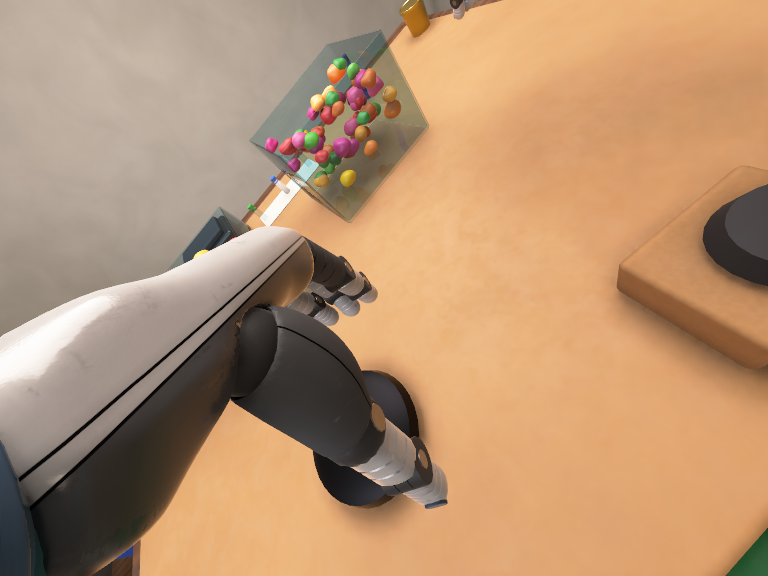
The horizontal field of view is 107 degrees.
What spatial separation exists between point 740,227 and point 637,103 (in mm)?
342

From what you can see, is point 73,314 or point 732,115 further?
point 732,115

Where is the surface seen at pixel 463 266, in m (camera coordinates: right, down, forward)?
(0.144, -0.039, 0.517)

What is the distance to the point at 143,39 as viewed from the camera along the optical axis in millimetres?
1818

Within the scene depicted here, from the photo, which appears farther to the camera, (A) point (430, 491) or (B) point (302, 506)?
(B) point (302, 506)

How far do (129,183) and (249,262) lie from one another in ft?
9.215

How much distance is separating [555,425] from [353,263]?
1.638 feet

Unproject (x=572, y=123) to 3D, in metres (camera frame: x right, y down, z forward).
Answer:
(0.346, -0.302, 0.522)

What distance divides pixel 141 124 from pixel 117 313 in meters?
2.773

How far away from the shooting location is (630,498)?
0.290 m

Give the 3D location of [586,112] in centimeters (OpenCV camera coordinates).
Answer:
(36.7, -31.8, 51.6)

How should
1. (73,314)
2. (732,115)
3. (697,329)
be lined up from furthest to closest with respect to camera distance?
(732,115), (697,329), (73,314)

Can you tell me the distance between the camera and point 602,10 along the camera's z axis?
60.3 centimetres

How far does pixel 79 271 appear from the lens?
7.161 ft

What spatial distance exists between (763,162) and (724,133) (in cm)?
6.6

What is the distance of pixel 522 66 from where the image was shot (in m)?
0.665

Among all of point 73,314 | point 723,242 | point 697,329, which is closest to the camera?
point 73,314

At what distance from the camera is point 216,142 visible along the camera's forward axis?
2.272 meters

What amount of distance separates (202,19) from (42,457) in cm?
286.5

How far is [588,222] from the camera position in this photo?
430 mm

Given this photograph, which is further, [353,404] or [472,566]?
[472,566]

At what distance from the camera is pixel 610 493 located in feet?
0.980

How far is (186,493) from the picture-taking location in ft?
2.164
